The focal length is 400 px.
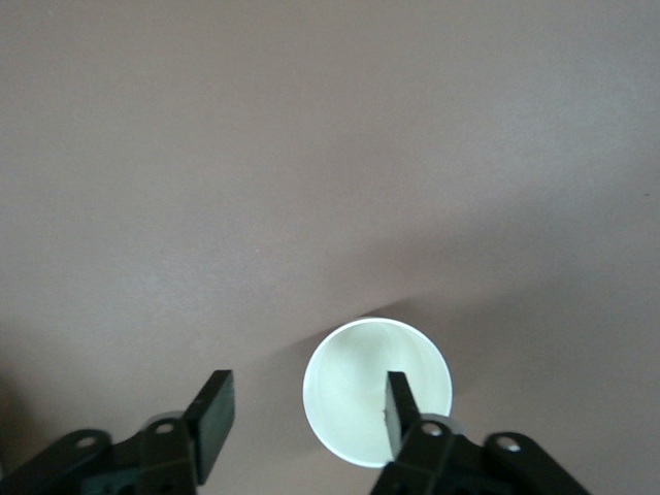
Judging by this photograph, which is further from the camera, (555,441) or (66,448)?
(555,441)

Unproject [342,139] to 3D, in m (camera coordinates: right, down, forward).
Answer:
(0.007, -0.083, 0.294)

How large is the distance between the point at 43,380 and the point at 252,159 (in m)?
0.227

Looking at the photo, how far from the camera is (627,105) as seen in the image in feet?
0.948

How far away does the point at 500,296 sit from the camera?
0.944 feet

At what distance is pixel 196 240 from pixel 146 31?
0.164 m

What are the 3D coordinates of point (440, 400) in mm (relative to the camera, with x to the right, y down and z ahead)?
(55, 76, 203)

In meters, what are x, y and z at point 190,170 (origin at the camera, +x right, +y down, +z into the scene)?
(-0.107, -0.061, 0.297)

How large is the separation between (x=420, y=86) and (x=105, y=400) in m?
0.330

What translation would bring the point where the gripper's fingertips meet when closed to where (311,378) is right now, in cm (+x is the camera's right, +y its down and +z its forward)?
(-0.2, 0.9, 5.9)

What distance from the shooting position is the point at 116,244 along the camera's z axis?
0.297 meters

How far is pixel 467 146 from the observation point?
291mm

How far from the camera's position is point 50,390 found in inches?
11.65

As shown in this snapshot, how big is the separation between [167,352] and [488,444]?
25.0 cm

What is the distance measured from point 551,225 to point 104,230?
0.330m

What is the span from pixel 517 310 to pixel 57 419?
0.348 meters

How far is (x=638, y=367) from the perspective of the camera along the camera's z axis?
0.930 ft

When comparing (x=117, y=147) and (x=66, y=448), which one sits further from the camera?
(x=117, y=147)

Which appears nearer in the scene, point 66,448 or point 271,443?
point 66,448

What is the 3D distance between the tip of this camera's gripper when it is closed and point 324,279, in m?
0.135

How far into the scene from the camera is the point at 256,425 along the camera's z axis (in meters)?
0.291

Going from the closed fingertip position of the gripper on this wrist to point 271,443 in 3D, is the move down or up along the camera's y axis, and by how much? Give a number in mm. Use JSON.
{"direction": "down", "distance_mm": 78}

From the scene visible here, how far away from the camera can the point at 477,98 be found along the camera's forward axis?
0.959 ft

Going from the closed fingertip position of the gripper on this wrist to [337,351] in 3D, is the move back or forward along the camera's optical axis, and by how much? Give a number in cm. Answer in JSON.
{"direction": "forward", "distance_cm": 12.3}

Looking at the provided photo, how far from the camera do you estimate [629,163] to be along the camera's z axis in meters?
0.288
